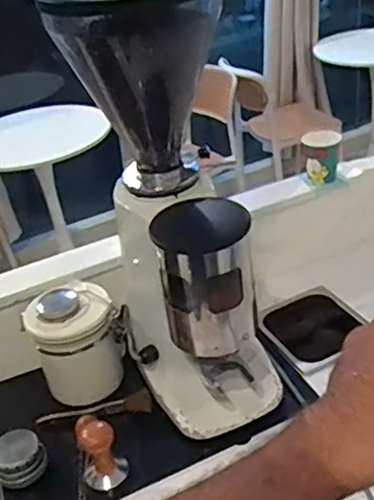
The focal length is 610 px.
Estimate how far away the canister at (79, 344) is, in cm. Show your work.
Endpoints: (74, 280), (74, 407)
True size ≈ 19.2 cm
Apparent size = 407 − 280 = 127 px
Depth = focal length × true size / apparent size = 610 × 19.2 / 127 = 92.2 cm
